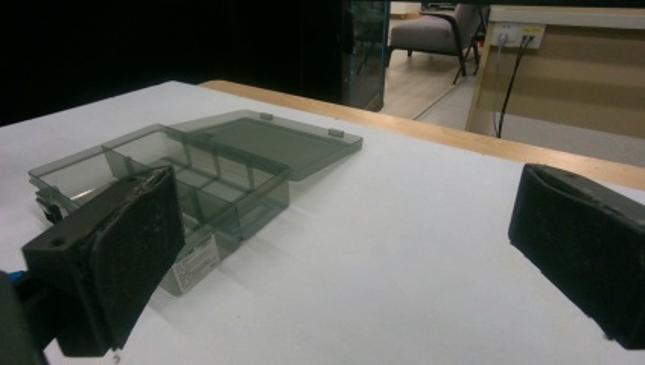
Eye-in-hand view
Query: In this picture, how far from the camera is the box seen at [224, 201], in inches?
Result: 9.7 in
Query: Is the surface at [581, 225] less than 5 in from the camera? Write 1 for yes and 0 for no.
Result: 1
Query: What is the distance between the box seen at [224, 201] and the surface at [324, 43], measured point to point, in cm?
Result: 141.1 cm
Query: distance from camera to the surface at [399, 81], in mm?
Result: 3137 mm
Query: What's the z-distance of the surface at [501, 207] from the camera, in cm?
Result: 29.3 cm
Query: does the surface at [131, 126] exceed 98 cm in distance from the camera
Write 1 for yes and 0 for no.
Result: 0
